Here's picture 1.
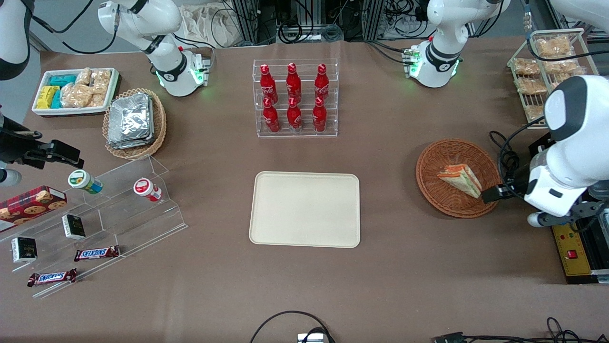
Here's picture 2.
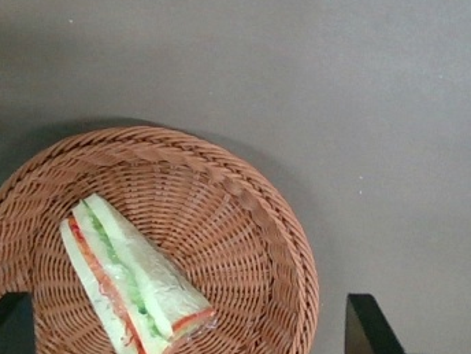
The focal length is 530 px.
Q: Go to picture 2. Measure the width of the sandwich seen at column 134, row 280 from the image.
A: about 7.0 cm
